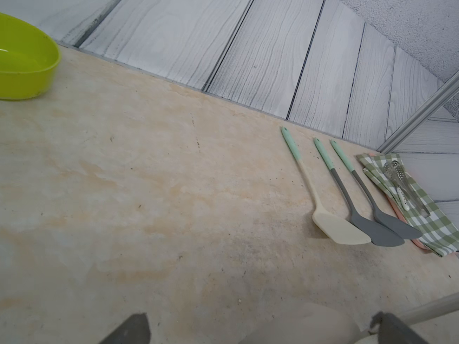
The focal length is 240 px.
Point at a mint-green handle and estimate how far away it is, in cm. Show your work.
Pixel: (318, 144)
Edge pixels: (314, 138), (332, 168)
Span in pixels = sqrt((332 - 314)^2 + (168 - 138)^2) = 35 px
Real span: about 9.0 cm
Depth = focal length * real span / span in pixels = 240 * 9.0 / 35 = 61.7 cm
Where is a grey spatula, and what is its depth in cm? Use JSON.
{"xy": [407, 232], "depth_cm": 50.5}
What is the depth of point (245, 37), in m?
0.461
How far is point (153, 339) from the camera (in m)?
0.212
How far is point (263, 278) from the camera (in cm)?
30.5
